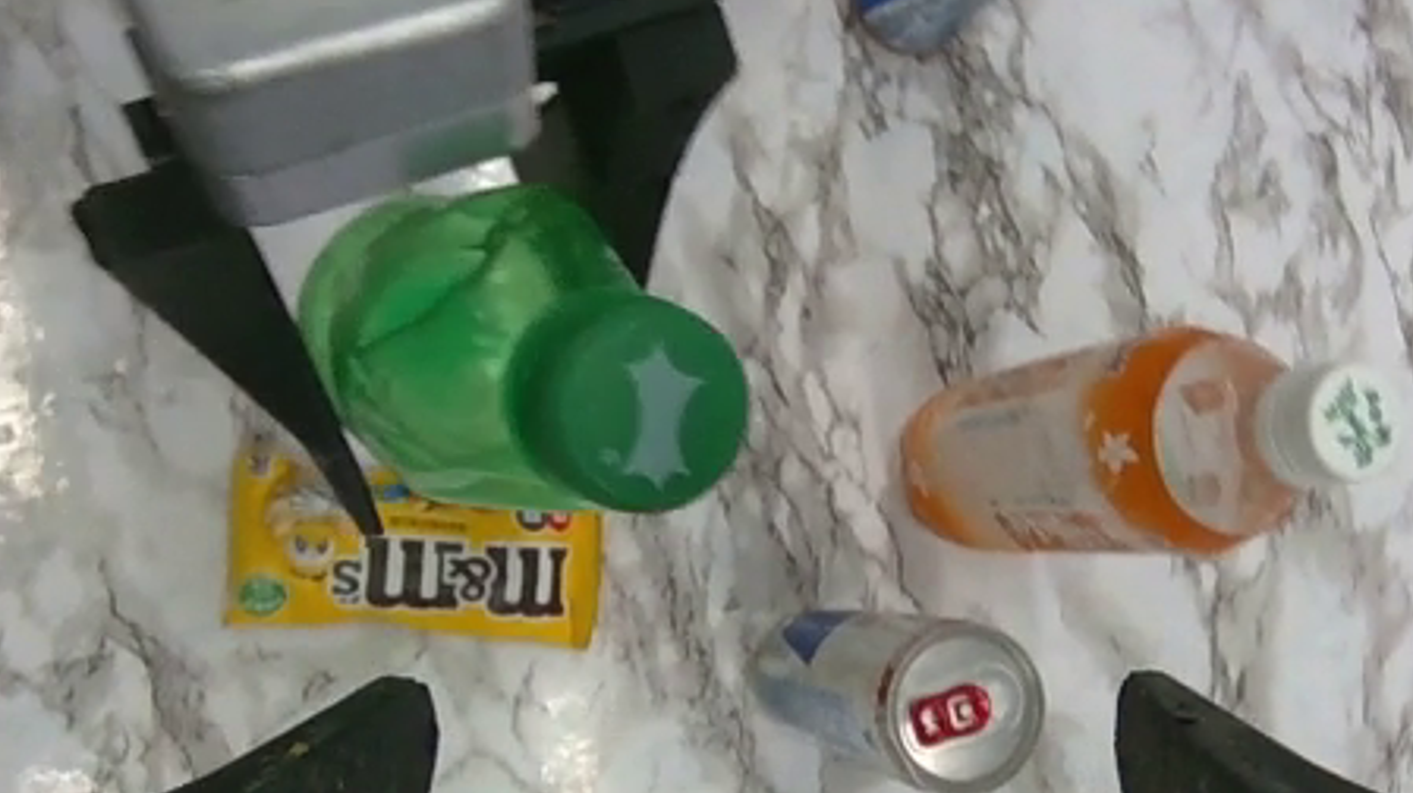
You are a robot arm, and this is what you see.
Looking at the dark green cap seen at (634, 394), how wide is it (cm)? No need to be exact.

Roughly 3 cm.

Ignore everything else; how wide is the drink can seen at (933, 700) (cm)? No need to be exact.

About 4 cm.

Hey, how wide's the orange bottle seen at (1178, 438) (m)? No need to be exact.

0.06 m or so.

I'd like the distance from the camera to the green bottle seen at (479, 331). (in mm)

It's about 195 mm away.

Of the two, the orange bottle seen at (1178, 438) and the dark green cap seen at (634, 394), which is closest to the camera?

The dark green cap is the nearer one.

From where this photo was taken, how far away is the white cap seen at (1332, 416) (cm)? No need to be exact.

I'd say 30 cm.

